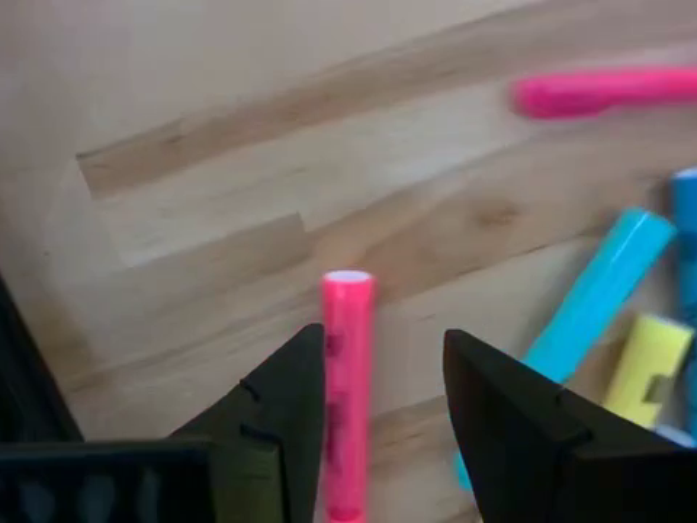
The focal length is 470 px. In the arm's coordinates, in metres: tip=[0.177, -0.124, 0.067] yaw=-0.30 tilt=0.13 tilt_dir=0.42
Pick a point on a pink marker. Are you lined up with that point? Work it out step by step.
Pink marker: at (346, 381)
Spot straight below the gripper: (359, 274)
Gap right in the picture ≈ -0.006 m
Gap up in the picture ≈ -0.039 m
Picture right, in the arm's axes = (cos(yaw), sin(yaw)) = (cos(-0.30), sin(-0.30)) = (0.955, -0.296)
Picture up, in the arm's axes = (-sin(yaw), cos(yaw)) = (0.296, 0.955)
Move = gap right × picture right + gap up × picture up = -0.006 × (0.955, -0.296) + (-0.039) × (0.296, 0.955) = (-0.017, -0.035) m
Target = tip + move = (0.177, -0.124) + (-0.017, -0.035) = (0.160, -0.159) m
Length of the move = √((-0.017)² + (-0.035)²) = 0.039 m
Lined up (within 0.02 m)? 0.039 ≥ 0.02, so no
